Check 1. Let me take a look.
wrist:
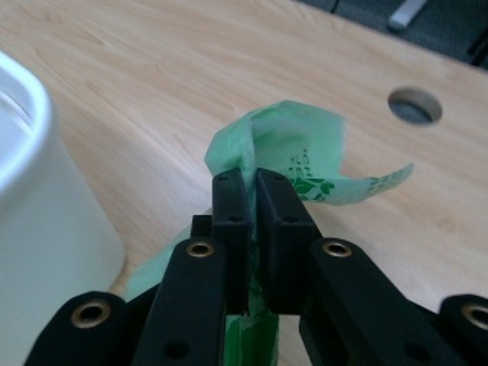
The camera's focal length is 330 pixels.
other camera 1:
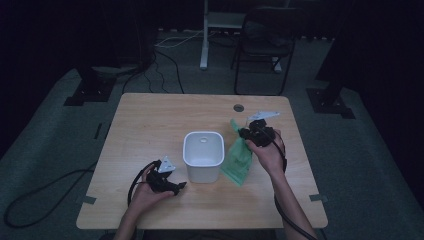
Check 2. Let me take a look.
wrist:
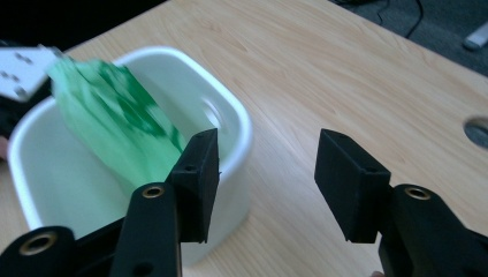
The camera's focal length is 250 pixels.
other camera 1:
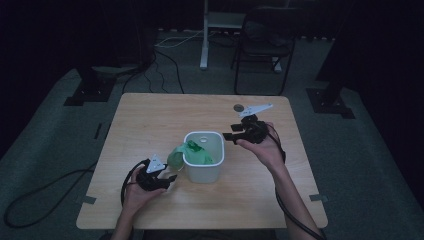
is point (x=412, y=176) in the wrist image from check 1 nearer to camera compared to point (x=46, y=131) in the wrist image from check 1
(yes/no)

No

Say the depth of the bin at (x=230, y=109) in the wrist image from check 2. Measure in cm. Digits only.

15.5

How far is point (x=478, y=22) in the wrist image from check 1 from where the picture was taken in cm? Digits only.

140.9

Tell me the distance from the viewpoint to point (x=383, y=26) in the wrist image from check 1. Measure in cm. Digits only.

139.1

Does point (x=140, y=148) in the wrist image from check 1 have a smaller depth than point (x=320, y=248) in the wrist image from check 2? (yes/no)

No

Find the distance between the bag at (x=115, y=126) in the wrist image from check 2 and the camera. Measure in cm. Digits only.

16.9

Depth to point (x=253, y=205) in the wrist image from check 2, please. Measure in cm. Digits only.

27.6

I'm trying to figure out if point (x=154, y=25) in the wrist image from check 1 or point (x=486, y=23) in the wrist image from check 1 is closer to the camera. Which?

point (x=154, y=25) in the wrist image from check 1

